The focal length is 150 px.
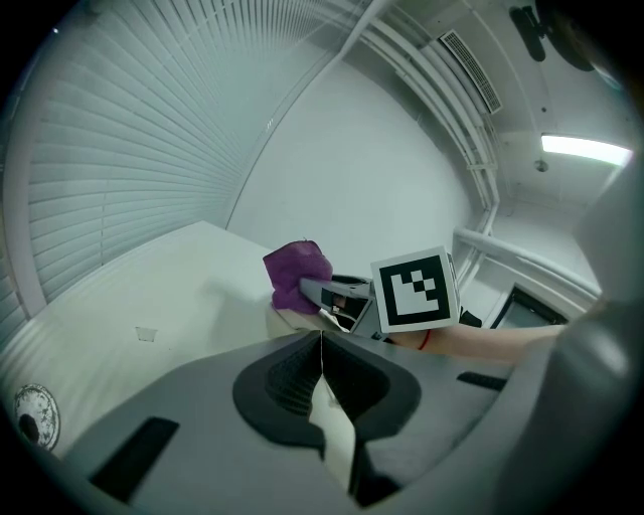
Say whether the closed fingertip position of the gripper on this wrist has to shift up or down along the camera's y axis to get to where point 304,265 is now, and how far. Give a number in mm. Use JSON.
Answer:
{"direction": "up", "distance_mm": 39}

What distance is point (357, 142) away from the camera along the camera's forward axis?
46.63 inches

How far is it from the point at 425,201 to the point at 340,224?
1.183 m

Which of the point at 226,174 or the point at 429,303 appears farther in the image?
the point at 226,174

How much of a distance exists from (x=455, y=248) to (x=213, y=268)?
3.101m

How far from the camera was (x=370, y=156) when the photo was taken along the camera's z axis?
4.166ft

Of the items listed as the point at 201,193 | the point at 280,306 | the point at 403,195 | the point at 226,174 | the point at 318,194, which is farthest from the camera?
the point at 403,195

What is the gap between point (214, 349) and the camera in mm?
173

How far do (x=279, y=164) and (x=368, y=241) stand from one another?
113.2 centimetres

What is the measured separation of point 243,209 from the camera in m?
1.073

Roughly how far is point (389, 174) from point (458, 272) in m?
1.999

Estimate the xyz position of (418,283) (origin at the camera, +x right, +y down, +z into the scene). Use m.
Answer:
(0.077, 0.023, 0.113)

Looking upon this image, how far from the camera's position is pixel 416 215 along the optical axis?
65.40 inches

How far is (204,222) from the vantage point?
1.784 ft

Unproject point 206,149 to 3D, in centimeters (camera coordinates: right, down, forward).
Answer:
(-38.2, -34.5, 35.7)

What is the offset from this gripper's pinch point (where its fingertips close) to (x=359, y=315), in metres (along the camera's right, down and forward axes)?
(0.030, 0.012, 0.047)

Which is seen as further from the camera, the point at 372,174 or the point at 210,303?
the point at 372,174

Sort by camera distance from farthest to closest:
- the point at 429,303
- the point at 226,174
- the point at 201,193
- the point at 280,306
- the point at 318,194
1. the point at 318,194
2. the point at 226,174
3. the point at 201,193
4. the point at 280,306
5. the point at 429,303

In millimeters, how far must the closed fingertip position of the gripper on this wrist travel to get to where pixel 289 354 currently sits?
51

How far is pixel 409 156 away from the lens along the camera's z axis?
137.8 cm

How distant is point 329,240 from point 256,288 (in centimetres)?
112.6

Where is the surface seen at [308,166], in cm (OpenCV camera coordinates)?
(-13.4, -72.9, 113.2)

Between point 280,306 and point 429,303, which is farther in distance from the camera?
point 280,306

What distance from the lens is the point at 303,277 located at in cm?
22.4

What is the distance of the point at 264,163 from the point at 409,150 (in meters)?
1.507

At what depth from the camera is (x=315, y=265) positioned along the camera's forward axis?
0.735ft

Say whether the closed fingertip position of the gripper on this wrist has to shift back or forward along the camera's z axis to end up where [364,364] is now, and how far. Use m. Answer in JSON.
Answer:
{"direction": "back", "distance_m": 0.049}
